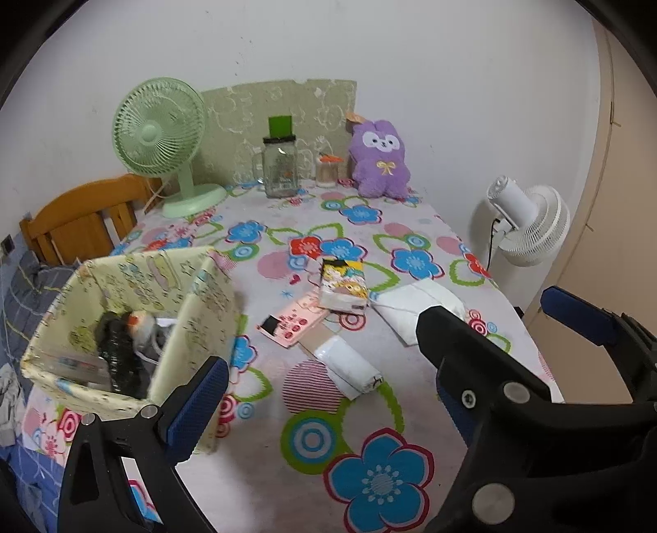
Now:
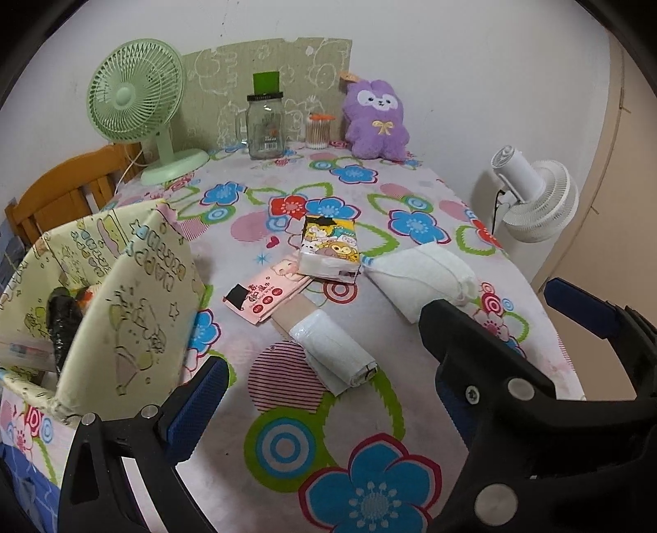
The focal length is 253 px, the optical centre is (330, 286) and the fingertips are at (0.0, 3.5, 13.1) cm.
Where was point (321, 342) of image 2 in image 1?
[339, 360]
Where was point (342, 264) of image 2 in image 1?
[354, 300]
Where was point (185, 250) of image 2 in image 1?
[229, 288]
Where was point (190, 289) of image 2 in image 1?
[232, 318]
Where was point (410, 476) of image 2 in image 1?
[409, 461]
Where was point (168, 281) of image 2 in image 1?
[219, 313]
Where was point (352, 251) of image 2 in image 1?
[361, 289]
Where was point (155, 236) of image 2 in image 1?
[211, 278]
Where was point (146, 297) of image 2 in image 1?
[207, 326]
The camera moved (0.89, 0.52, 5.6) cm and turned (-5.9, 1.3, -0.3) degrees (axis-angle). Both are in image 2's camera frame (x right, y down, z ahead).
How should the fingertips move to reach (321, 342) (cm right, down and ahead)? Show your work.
Same point in image 1: (339, 360)
Lens distortion: small
With the camera's turn undone = (339, 360) rotated by (5.9, -1.3, 0.3) degrees = (333, 332)
Disparity in x = 333 - 321 = 12 px
Pixels from centre = 333 - 330 = 3 px
Depth = (focal length * move right - pixels from centre * move ahead) / disparity = (253 * 0.89 - 3 * 5.6) / 12 = (225.17 - 16.8) / 12 = 208.37 / 12 = 17.4 cm
Right of the camera = (x - centre x) * depth / focal length = (321 - 330) * 17.4 / 253 = -0.6 cm
Down from the camera = (y - centre y) * depth / focal length = (342 - 286) * 17.4 / 253 = 3.9 cm
From the fingertips = (right, down, depth) - fingertips = (-0.6, 3.9, 17.4) - (0.0, 3.5, 13.1) = (-0.6, 0.4, 4.3) cm
Would closing now pinch that exact spot? no
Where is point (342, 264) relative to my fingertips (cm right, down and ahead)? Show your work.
Same point in image 1: (354, 300)
Lens distortion: small
With the camera's turn undone = (354, 300) rotated by (5.9, -1.3, 0.3) degrees = (348, 274)
Disparity in y = 274 - 264 = 10 px
Pixels from centre = 274 - 286 = -12 px
Depth = (focal length * move down - pixels from centre * move ahead) / disparity = (253 * 0.52 - (-12) * 5.6) / 10 = (131.56 - (-67.2)) / 10 = 198.76 / 10 = 19.9 cm
Right of the camera = (x - centre x) * depth / focal length = (342 - 330) * 19.9 / 253 = 0.9 cm
Down from the camera = (y - centre y) * depth / focal length = (264 - 286) * 19.9 / 253 = -1.7 cm
From the fingertips = (right, down, depth) - fingertips = (0.9, -1.7, 19.9) - (0.0, 3.5, 13.1) = (0.9, -5.2, 6.8) cm
Would closing now pinch that exact spot? no
